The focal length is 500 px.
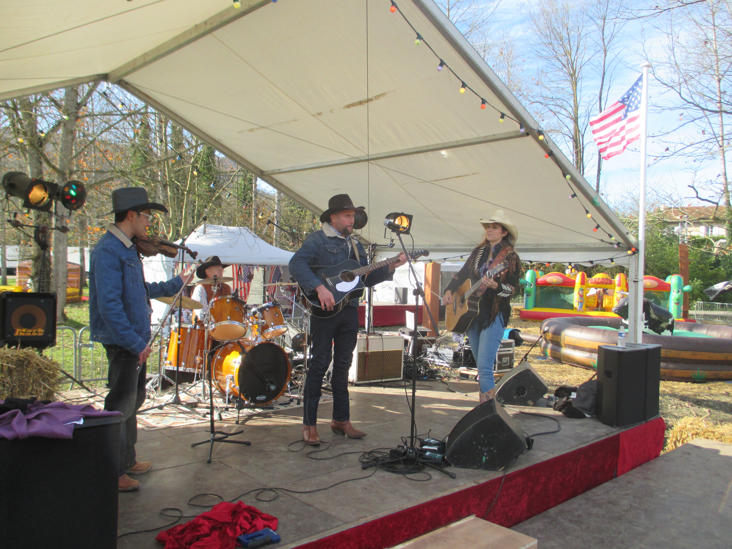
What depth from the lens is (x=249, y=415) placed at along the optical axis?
15.6 ft

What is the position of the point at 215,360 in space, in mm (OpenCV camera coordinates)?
(-1563, 892, 5129)

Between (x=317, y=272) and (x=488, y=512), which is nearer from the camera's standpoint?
(x=488, y=512)

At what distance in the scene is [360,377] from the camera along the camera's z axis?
21.4 feet

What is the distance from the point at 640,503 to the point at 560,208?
3368 mm

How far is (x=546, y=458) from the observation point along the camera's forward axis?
3568 millimetres

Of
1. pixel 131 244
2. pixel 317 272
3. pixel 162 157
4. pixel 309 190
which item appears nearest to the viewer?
pixel 131 244

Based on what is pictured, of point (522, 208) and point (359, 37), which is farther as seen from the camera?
point (522, 208)

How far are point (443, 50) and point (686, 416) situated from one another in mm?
5912

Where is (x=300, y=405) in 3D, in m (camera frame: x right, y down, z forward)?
(-0.69, 1.39, 5.23)

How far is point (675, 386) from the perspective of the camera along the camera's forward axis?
8758mm

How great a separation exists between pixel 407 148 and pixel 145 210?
11.7ft

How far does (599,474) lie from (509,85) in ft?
74.9

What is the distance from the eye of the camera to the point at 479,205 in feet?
21.7

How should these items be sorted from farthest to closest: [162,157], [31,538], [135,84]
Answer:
1. [162,157]
2. [135,84]
3. [31,538]

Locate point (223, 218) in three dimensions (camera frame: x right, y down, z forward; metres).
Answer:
(-6.28, -2.46, 21.77)

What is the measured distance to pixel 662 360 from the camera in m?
9.15

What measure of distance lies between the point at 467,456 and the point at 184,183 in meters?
14.6

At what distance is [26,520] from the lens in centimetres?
174

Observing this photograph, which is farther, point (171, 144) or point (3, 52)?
point (171, 144)

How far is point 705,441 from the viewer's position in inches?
213

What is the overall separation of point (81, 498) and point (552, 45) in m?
25.7

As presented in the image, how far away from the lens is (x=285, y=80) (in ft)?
16.1
